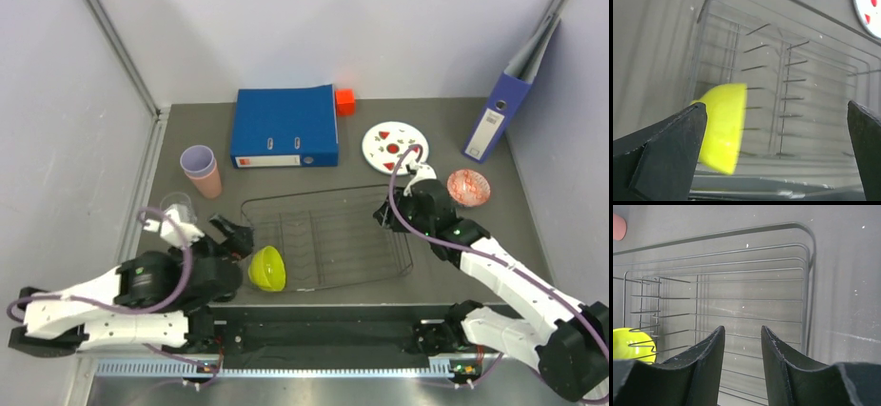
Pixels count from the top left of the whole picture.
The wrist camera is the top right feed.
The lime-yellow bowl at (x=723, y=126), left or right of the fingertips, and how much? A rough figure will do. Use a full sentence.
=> The side-to-side move that centers the gripper on the lime-yellow bowl at (x=723, y=126) is 2 inches left.
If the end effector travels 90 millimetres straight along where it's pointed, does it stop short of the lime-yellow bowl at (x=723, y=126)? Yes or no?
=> No.
